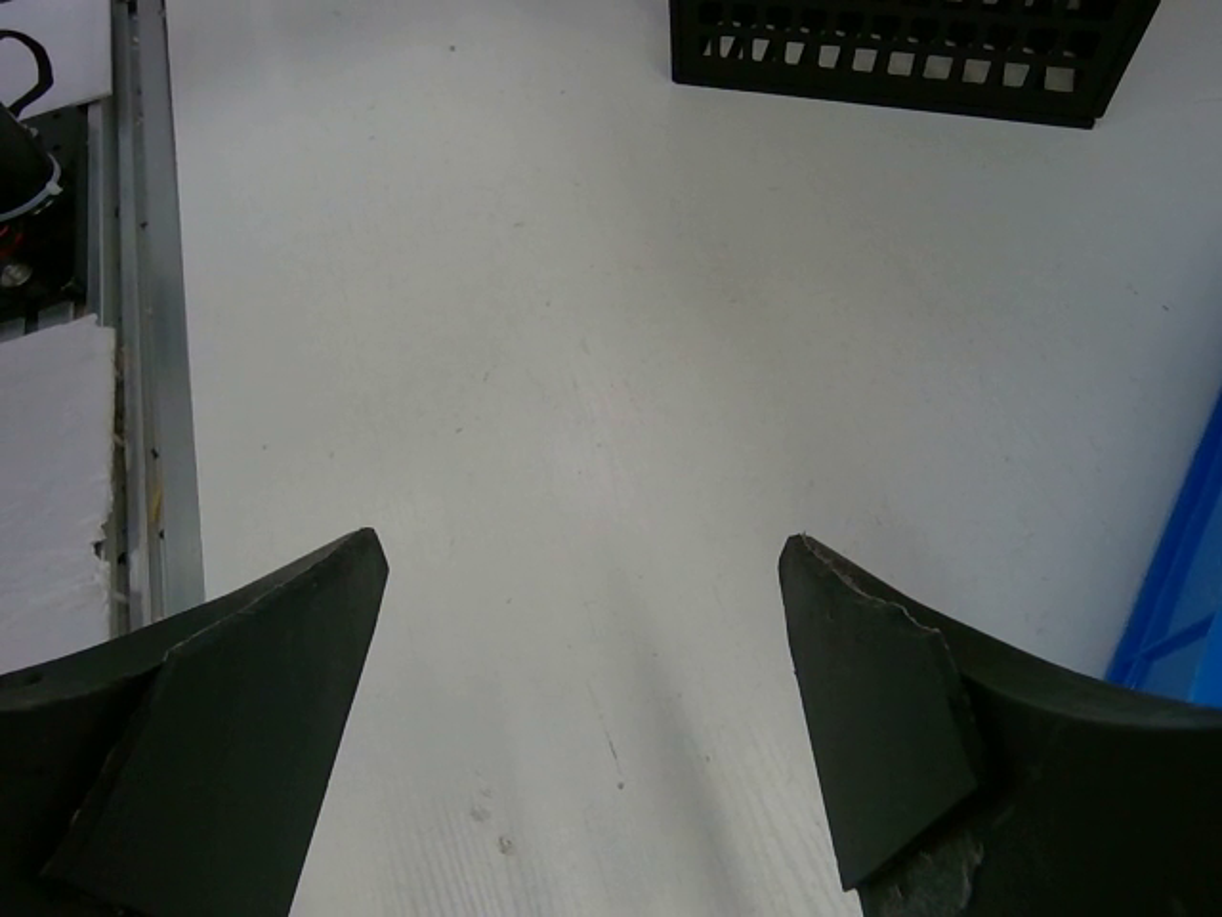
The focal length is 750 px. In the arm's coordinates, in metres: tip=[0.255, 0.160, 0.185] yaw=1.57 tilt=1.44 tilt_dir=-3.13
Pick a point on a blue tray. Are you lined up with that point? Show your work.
Blue tray: pixel (1169, 654)
Where the gripper would land, going straight down: (628, 738)
Gap right in the picture ≈ 0.187 m
Gap up in the picture ≈ 0.015 m
Picture right, in the arm's axes = (cos(yaw), sin(yaw)) = (cos(1.57), sin(1.57)) = (0.001, 1.000)
Picture up, in the arm's axes = (-sin(yaw), cos(yaw)) = (-1.000, 0.001)
Move = gap right × picture right + gap up × picture up = 0.187 × (0.001, 1.000) + 0.015 × (-1.000, 0.001) = (-0.015, 0.187) m
New position = tip + move = (0.255, 0.160) + (-0.015, 0.187) = (0.240, 0.347) m
Length of the move = √((-0.015)² + 0.187²) = 0.188 m
Lined up (within 0.02 m)? 0.188 ≥ 0.02, so no
